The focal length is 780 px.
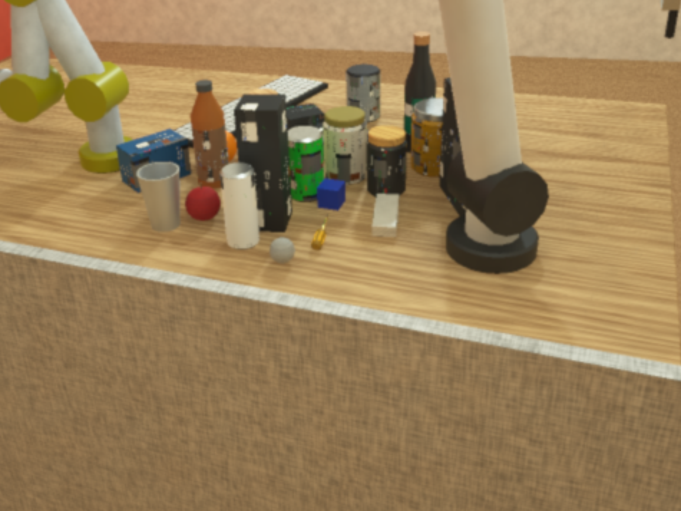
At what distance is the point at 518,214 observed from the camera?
1143mm

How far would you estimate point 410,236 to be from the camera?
50.29 inches

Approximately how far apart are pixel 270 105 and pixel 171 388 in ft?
1.619

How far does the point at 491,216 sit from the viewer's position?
1126 mm

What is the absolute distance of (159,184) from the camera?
4.085 ft

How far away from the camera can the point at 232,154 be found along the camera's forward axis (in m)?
1.503

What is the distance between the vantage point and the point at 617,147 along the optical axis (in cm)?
154.7

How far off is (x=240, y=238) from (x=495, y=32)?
0.498 meters

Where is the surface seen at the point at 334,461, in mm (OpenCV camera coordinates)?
(-8, 225, 871)

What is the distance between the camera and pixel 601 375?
0.704 m

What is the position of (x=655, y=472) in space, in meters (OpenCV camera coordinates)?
(0.281, 0.193, 0.740)

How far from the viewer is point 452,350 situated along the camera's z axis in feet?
2.433
